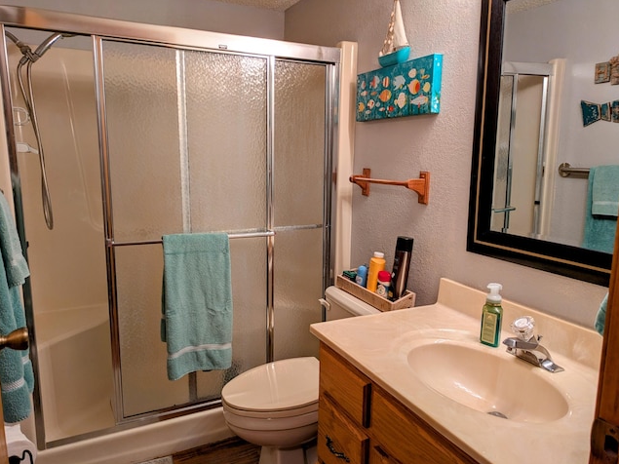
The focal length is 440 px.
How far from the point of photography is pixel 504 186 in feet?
4.46

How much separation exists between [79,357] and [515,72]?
2323 millimetres

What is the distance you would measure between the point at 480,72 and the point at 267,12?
5.70 ft

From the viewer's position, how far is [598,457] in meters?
0.51

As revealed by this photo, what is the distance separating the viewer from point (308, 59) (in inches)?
79.3

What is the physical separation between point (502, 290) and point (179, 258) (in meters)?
1.24

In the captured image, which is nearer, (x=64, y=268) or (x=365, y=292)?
(x=365, y=292)

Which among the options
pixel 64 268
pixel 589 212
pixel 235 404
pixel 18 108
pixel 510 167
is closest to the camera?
pixel 589 212

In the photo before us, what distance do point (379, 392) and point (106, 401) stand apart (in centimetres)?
158

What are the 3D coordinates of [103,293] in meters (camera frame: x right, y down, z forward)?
(-1.20, 0.36, 2.56)

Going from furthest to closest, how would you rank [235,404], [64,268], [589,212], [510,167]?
1. [64,268]
2. [235,404]
3. [510,167]
4. [589,212]

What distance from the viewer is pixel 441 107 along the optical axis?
1.56 m

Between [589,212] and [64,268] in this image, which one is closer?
[589,212]

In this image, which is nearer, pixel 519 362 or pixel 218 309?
pixel 519 362

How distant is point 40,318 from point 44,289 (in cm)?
17

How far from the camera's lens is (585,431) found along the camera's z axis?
0.85 meters

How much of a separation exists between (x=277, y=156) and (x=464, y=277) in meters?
0.99

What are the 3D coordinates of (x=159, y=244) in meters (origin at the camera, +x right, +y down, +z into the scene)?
(-0.63, 0.05, 1.86)

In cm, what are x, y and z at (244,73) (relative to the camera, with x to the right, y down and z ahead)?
(-28, -69, 191)

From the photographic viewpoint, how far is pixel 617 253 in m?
0.48

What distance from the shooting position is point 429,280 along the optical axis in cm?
168

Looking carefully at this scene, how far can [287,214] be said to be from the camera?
6.88ft

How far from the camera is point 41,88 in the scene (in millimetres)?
2254
